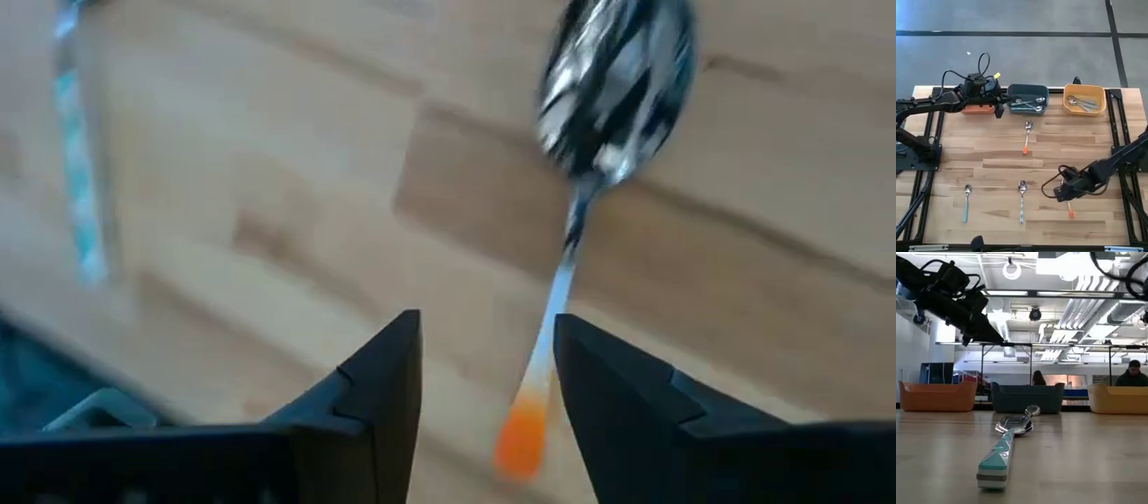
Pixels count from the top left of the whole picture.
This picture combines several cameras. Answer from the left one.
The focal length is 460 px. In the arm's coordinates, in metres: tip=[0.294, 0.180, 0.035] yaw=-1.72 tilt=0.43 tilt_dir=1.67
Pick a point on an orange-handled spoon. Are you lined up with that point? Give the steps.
Orange-handled spoon: pixel (595, 154)
Going straight down, the gripper lands at: (543, 258)
Offset right in the picture ~ 0.012 m
Offset up in the picture ~ 0.036 m
Picture right, in the arm's axes = (cos(yaw), sin(yaw)) = (cos(-1.72), sin(-1.72)) = (-0.149, -0.989)
Picture up, in the arm's axes = (-sin(yaw), cos(yaw)) = (0.989, -0.149)
Move = offset right * picture right + offset up * picture up = 0.012 * (-0.149, -0.989) + 0.036 * (0.989, -0.149) = (0.034, -0.017) m
Target = tip + move = (0.294, 0.180) + (0.034, -0.017) = (0.328, 0.163) m
Length of the move = sqrt(0.034**2 + (-0.017)**2) = 0.038 m
Lined up (within 0.02 m)? 0.038 >= 0.02, so no
